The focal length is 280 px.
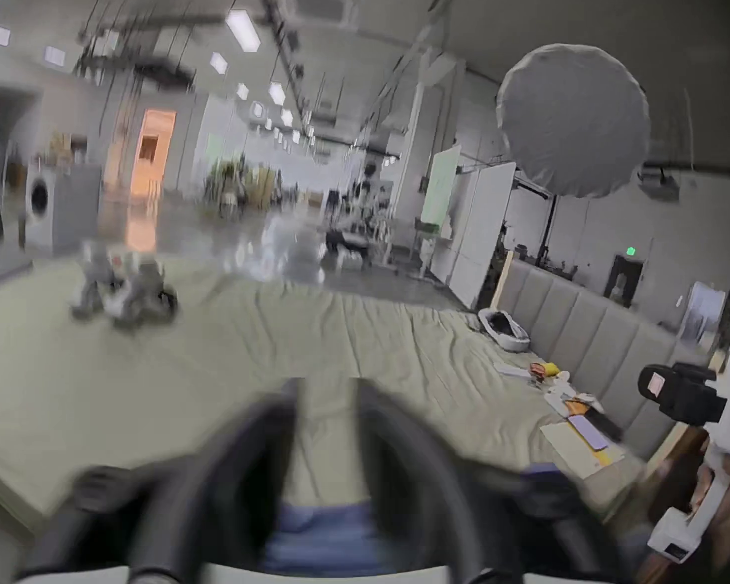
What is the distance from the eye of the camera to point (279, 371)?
24.35 inches

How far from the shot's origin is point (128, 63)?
3.519 metres

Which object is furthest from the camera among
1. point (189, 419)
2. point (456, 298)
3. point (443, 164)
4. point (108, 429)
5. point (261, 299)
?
point (443, 164)

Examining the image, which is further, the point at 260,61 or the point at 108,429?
the point at 260,61

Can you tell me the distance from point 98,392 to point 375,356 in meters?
0.698

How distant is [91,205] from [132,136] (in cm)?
563.3

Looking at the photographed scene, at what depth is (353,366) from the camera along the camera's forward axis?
0.738 m

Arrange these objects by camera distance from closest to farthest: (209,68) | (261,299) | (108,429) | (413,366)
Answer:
(108,429) < (413,366) < (261,299) < (209,68)

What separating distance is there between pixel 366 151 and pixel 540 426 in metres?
7.691

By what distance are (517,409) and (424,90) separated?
22.439 feet

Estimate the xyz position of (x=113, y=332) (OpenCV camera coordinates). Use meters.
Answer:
(-0.593, 0.118, 0.493)

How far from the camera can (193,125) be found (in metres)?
5.275

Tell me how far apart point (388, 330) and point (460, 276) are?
289.8cm

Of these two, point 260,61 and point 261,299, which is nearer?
point 261,299

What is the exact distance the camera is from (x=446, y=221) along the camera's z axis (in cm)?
409.5

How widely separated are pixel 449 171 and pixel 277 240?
3013 mm

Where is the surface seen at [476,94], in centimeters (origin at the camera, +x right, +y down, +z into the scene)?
(297.0, -478.0, 560.7)

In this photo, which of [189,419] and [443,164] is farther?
[443,164]

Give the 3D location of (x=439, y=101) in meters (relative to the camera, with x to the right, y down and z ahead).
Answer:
(1.865, -4.337, 5.457)

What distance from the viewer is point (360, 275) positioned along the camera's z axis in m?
3.708

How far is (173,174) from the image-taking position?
5.552 metres

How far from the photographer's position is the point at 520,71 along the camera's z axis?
90.6 centimetres

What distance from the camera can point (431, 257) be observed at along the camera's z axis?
488.5 centimetres
